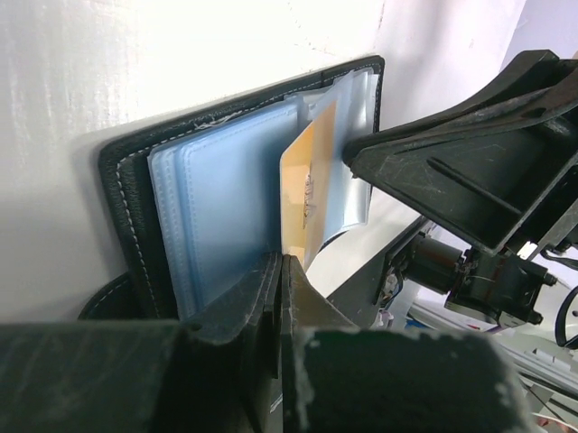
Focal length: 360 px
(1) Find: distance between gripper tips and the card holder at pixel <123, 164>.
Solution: 7.8 centimeters
